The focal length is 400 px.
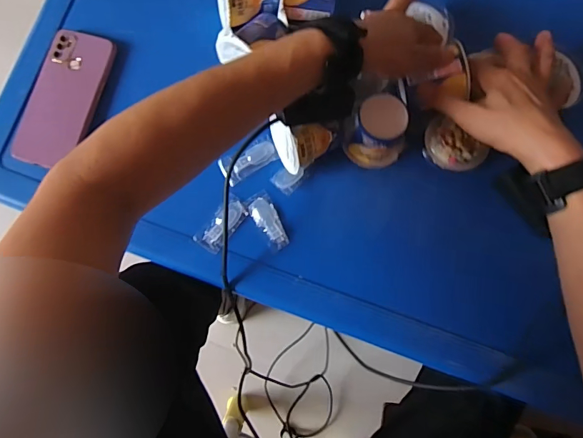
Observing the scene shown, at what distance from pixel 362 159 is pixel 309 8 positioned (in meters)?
0.17

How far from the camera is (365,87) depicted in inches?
17.24

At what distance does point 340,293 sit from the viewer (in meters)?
0.44

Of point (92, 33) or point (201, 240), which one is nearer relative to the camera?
point (201, 240)

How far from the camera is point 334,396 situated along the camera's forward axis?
86.8cm

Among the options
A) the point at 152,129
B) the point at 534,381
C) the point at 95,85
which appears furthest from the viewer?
the point at 95,85

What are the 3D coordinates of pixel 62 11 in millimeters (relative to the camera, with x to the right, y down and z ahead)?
(-284, -258, 485)

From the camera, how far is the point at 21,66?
18.43 inches

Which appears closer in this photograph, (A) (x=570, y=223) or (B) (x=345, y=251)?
(A) (x=570, y=223)

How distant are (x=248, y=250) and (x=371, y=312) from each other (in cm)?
14.7

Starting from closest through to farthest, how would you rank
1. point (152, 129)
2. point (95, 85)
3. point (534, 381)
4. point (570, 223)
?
point (152, 129) < point (570, 223) < point (534, 381) < point (95, 85)

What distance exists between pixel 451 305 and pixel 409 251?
0.222ft

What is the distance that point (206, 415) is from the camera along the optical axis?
51.6 centimetres

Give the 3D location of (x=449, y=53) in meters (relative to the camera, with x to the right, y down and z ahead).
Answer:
(0.152, -0.160, 0.398)

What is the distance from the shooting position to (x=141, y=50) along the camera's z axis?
1.716 feet

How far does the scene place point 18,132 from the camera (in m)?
0.46

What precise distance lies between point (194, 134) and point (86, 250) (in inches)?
4.24

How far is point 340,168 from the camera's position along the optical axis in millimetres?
450

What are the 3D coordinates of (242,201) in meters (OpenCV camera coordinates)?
(-0.055, -0.019, 0.445)

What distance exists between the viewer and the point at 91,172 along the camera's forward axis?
252 mm

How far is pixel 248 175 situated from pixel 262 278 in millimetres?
114

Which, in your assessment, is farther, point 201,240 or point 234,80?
point 201,240

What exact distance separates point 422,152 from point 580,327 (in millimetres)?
220
